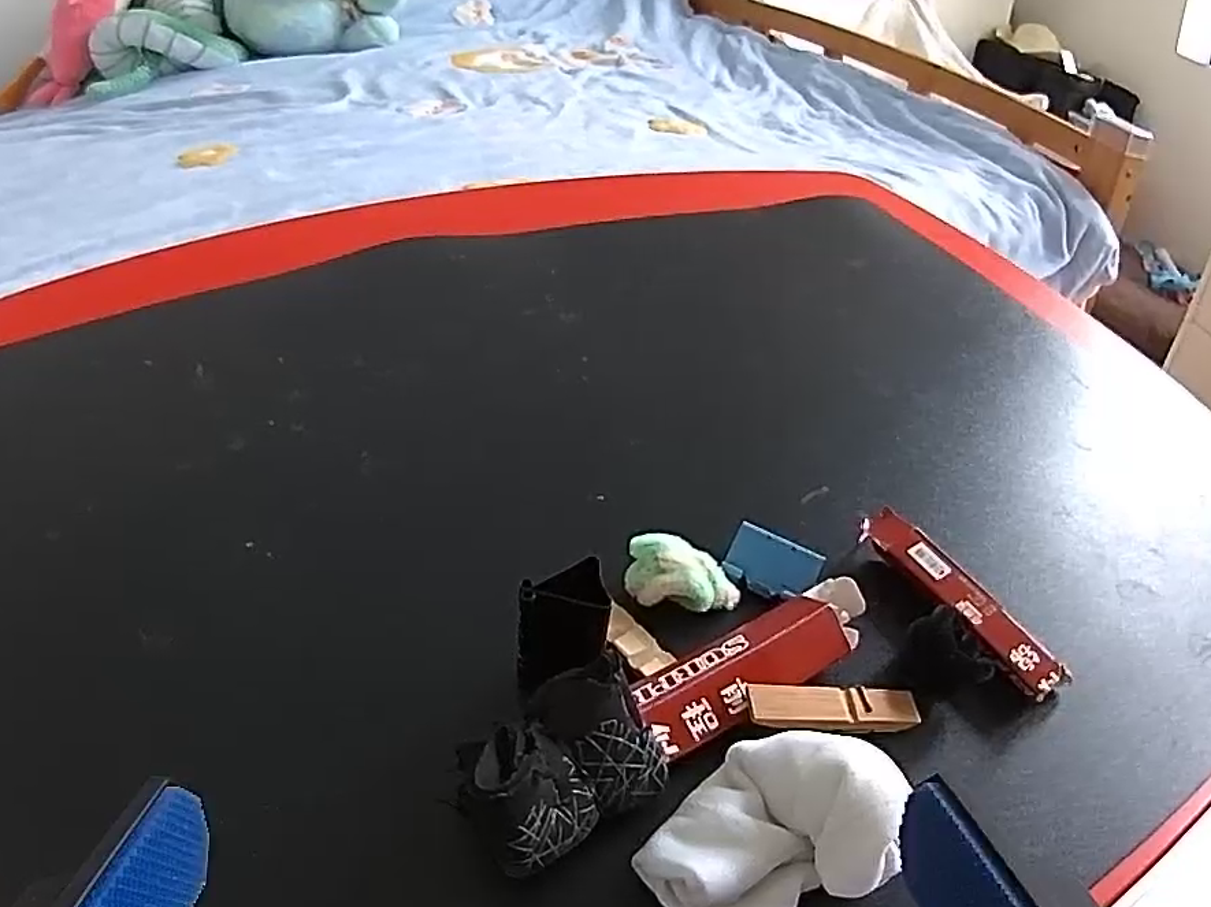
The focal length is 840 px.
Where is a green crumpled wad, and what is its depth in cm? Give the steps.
Position in the image: (673, 573)
Opposite edges: (627, 566), (731, 579)
Apparent size = √((731 − 627)² + (579 − 566)²) = 105 px
Actual size ≈ 3.4 cm
Distance from the camera = focal length × actual size / apparent size = 840 × 3.4 / 105 = 27.2 cm
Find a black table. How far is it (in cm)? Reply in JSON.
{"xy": [270, 480], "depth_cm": 31.0}
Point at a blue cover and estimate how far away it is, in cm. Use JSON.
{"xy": [133, 177], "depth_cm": 73.7}
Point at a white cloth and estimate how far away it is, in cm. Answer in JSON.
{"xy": [777, 836], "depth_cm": 19.1}
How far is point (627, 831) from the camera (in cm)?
21.7
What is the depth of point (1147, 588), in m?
0.29
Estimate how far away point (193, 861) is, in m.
0.10
